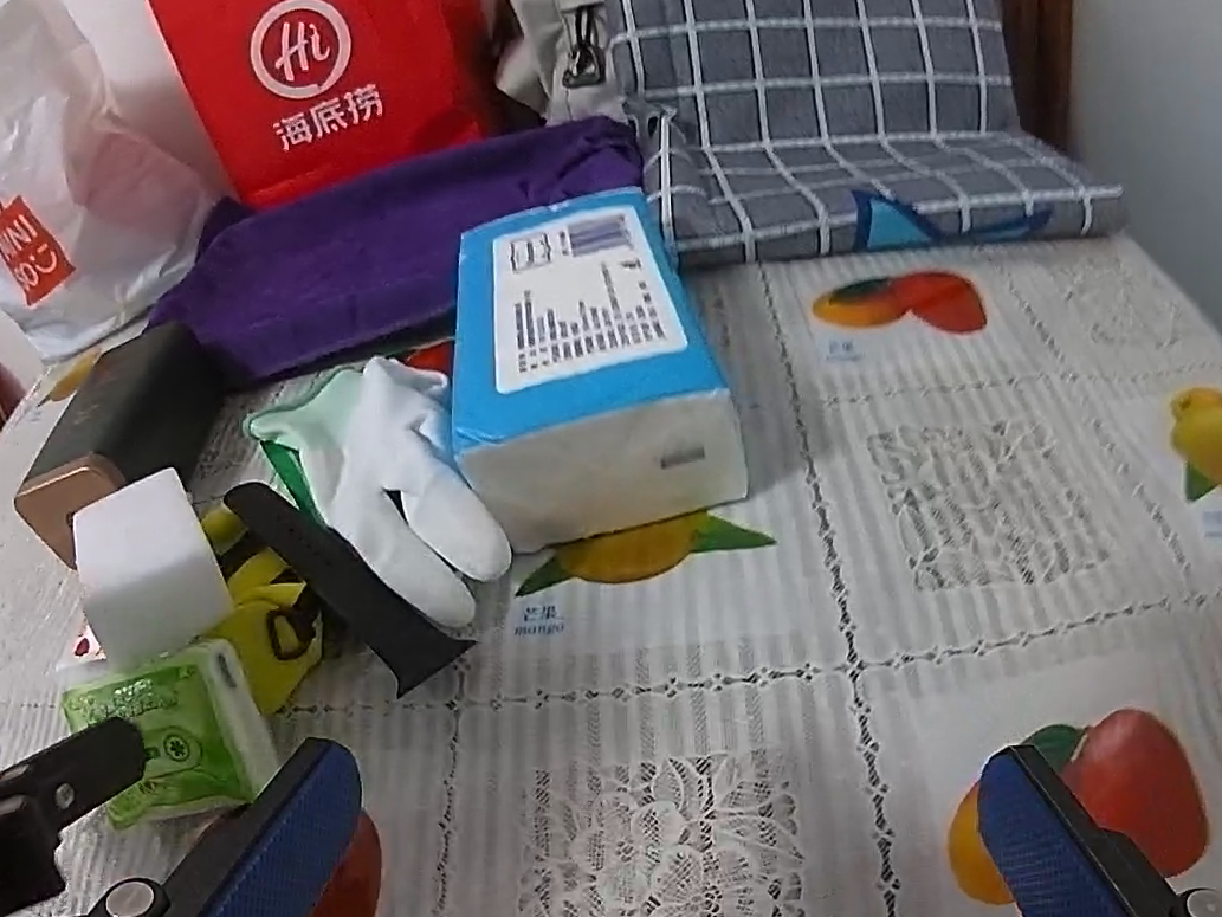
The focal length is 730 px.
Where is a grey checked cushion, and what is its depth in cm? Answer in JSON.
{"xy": [809, 60], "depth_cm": 39.5}
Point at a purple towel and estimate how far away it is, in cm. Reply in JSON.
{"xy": [349, 264], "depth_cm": 44.2}
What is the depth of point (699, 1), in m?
0.37
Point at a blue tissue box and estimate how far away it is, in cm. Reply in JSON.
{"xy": [593, 408], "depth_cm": 21.8}
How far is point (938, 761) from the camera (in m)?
0.19
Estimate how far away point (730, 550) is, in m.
0.25
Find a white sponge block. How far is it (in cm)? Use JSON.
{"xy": [153, 589], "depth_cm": 18.6}
